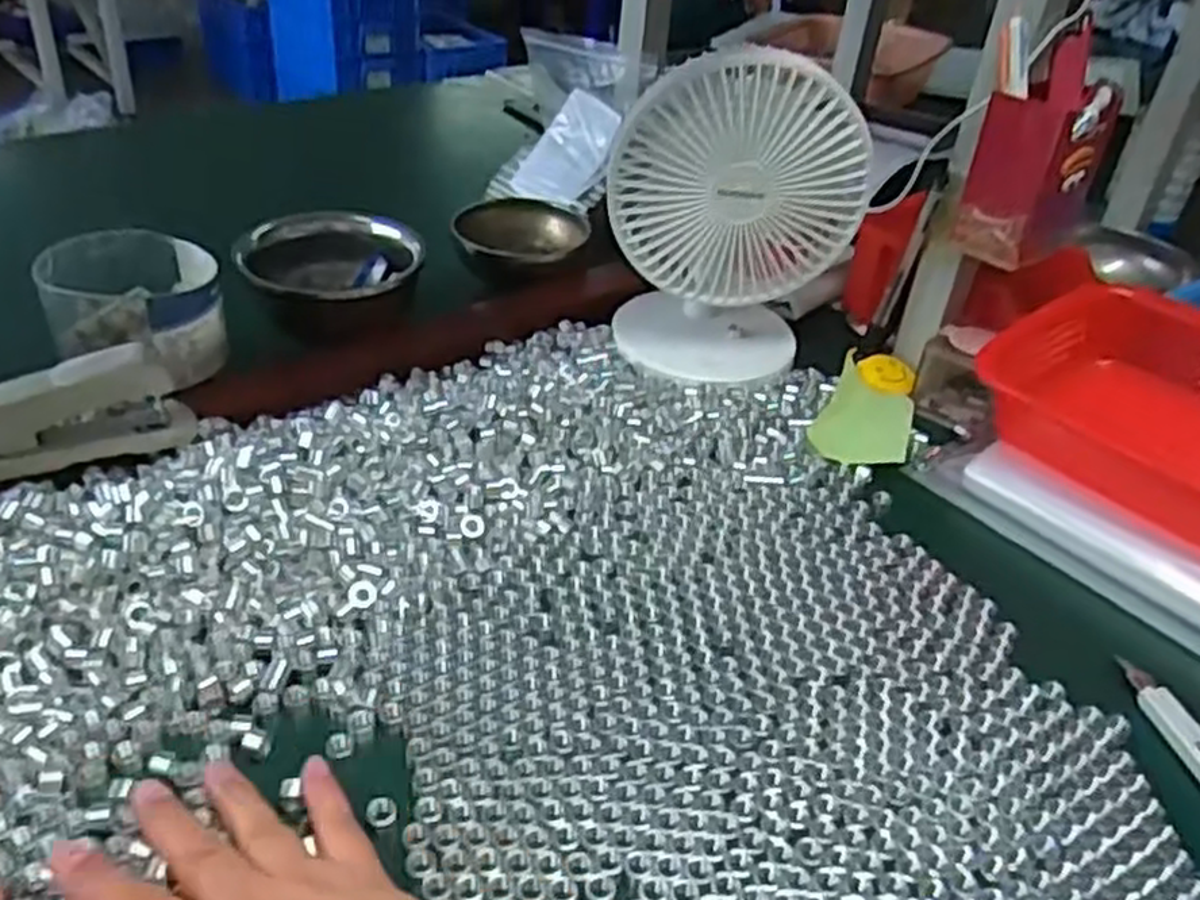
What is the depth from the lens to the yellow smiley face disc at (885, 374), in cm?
69.4
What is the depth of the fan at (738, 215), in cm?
65.7
